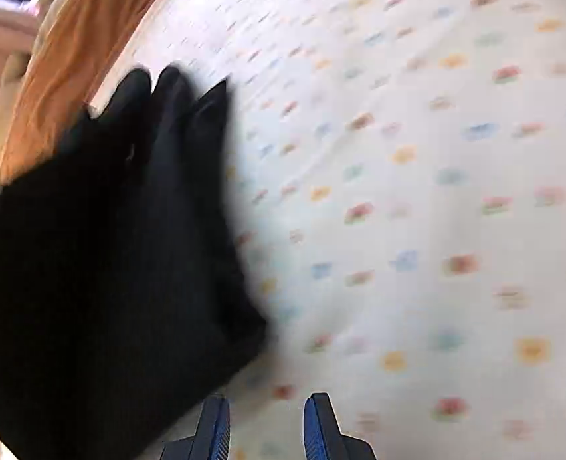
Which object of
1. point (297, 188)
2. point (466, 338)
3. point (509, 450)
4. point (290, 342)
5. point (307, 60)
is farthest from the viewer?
point (307, 60)

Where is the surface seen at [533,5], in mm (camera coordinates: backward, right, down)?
(-127, 101, -97)

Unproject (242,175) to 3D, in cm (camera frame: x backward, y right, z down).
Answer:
(-23.0, -2.3, -3.1)

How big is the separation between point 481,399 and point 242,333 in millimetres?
101

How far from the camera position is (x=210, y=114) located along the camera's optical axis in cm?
26.5

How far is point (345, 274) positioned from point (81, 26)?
88.4 cm

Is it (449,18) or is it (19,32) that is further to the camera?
(19,32)

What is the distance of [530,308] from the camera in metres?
0.101

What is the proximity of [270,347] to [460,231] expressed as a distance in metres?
0.091

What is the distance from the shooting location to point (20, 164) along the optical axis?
33.87 inches

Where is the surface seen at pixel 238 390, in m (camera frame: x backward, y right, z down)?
(-0.174, -0.020, 0.072)

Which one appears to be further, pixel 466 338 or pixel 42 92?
pixel 42 92

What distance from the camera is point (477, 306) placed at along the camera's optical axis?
0.371 feet

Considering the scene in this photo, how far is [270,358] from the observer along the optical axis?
0.546 ft

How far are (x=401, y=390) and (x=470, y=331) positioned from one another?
0.029 m

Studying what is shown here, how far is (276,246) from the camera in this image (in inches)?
7.38

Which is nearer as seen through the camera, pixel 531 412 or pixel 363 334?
pixel 531 412

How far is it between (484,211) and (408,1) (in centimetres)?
12.5

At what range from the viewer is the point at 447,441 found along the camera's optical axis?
103 mm

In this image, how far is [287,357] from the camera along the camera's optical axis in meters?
0.160

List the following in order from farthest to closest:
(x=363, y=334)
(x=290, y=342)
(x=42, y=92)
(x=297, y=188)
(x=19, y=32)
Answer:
1. (x=19, y=32)
2. (x=42, y=92)
3. (x=297, y=188)
4. (x=290, y=342)
5. (x=363, y=334)

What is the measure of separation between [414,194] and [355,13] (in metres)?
0.126

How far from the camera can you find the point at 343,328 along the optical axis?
145mm
